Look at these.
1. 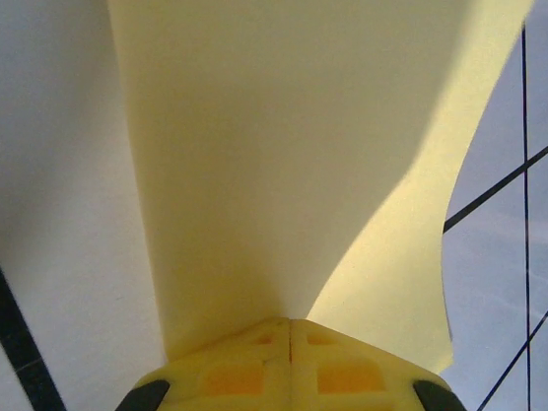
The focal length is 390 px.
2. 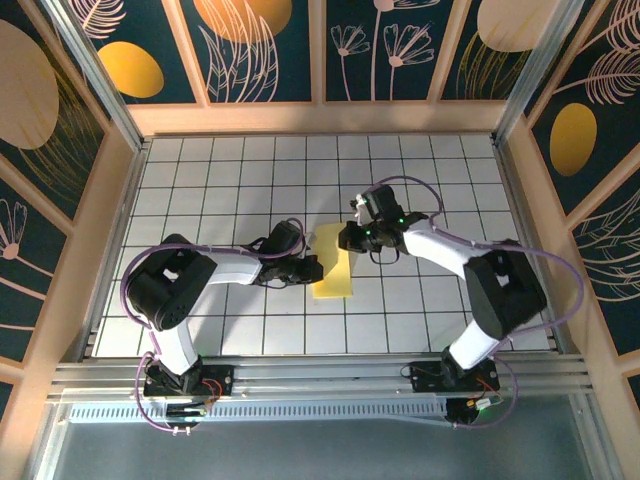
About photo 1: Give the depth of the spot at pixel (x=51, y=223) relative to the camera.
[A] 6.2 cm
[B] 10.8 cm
A
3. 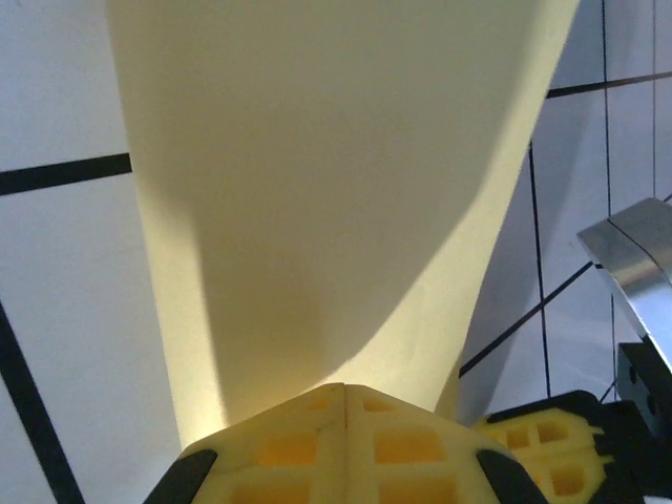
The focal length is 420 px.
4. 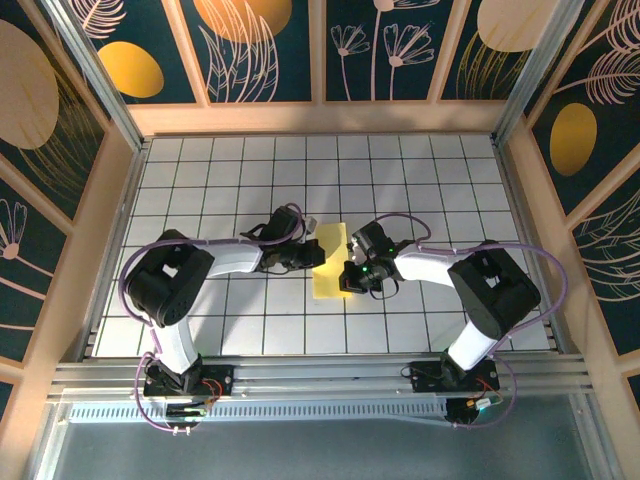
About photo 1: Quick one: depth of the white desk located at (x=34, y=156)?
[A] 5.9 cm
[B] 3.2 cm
A
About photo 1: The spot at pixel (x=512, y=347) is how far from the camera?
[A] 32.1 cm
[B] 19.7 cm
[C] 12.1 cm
B
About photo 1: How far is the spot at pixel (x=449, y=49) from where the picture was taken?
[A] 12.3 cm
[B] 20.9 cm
A
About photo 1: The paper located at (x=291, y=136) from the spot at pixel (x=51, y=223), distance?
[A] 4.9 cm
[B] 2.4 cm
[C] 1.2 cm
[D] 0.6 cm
A
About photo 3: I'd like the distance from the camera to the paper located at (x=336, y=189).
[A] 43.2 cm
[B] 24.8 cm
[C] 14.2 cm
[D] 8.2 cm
D
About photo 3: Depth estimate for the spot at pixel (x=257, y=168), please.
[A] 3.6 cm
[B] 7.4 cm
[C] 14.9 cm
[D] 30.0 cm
B
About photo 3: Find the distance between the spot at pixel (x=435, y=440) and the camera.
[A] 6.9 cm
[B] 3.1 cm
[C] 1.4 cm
A
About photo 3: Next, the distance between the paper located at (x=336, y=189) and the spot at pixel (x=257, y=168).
1.6 cm
